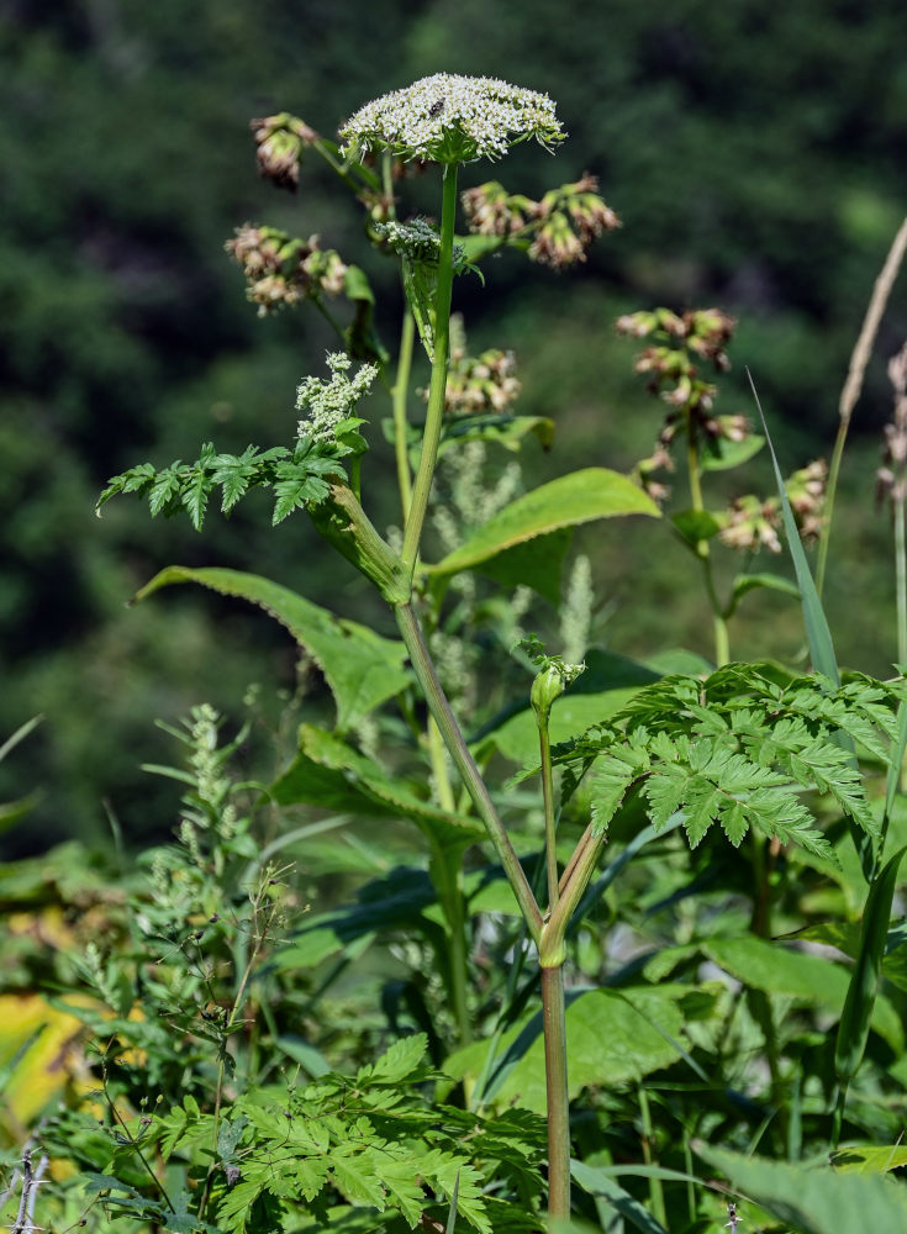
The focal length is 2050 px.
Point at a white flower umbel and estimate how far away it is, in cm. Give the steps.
Location: (452, 120)
Edges: (341, 130), (553, 112)
Span in pixels = sqrt((553 - 341)^2 + (130 - 112)^2) = 213 px
Physical span ≈ 9.4 cm
Depth = focal length * physical span / span in pixels = 2050 * 9.4 / 213 = 90.5 cm
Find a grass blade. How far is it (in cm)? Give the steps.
Location: (803, 571)
Edges: (747, 369), (836, 683)
Span in pixels = sqrt((836 - 747)^2 + (683 - 369)^2) = 326 px
Physical span ≈ 16.1 cm
Depth = focal length * physical span / span in pixels = 2050 * 16.1 / 326 = 101.2 cm
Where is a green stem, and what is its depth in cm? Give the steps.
Location: (437, 370)
Edges: (411, 574), (455, 167)
Span in pixels = sqrt((455 - 411)^2 + (574 - 167)^2) = 409 px
Physical span ≈ 18.2 cm
Depth = focal length * physical span / span in pixels = 2050 * 18.2 / 409 = 91.2 cm
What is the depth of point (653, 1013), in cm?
109.2
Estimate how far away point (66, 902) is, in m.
1.444
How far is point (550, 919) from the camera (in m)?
0.882
